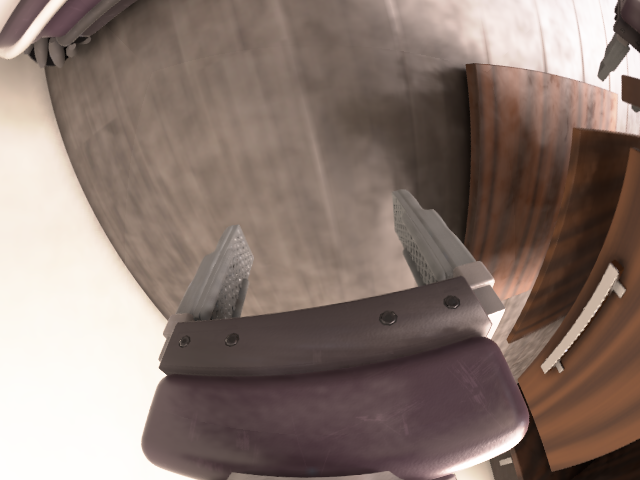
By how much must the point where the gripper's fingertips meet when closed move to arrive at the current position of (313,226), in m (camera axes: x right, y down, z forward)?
(-0.009, -0.013, 0.231)

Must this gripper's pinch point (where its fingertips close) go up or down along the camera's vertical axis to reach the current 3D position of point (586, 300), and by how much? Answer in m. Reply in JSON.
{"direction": "down", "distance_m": 0.071}

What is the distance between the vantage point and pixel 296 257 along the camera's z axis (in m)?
0.42

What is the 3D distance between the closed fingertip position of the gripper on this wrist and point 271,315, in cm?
9.1

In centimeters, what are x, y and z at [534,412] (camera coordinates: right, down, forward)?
(32.3, 25.9, 20.6)

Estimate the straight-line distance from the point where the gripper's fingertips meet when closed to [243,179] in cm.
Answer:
22.8

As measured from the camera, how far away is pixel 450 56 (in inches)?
9.41

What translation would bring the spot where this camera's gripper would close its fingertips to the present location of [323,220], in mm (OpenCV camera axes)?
(7, -21, 225)

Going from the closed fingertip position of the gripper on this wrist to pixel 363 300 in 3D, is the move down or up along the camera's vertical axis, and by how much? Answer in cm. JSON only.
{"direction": "down", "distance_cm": 2.5}

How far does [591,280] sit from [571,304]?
0.873 feet

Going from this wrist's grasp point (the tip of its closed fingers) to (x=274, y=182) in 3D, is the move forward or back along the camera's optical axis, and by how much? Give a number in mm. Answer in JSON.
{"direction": "forward", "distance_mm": 189}

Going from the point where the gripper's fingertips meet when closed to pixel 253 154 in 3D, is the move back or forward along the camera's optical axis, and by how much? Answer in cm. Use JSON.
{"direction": "forward", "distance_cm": 16.5}

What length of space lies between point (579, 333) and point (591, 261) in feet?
0.66

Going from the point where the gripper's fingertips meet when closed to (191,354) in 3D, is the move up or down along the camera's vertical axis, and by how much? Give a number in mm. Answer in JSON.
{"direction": "down", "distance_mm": 42}

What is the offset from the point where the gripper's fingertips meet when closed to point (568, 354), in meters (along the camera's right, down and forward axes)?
(0.295, 0.144, 0.010)

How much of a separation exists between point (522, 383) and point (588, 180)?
31.1 centimetres

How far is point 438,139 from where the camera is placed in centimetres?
30.8

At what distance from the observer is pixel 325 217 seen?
376mm

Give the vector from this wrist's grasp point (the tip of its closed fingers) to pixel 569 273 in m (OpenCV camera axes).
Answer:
(0.375, 0.059, 0.082)

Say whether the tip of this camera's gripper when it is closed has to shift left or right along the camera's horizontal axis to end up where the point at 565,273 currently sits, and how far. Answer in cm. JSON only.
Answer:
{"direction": "right", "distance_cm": 36.0}
